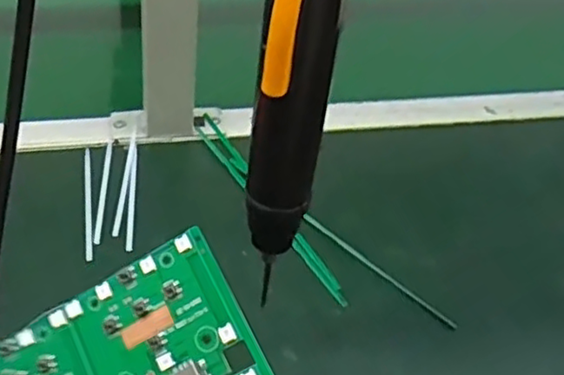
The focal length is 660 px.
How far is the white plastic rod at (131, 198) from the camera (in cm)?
52.6
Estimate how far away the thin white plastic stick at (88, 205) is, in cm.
50.9
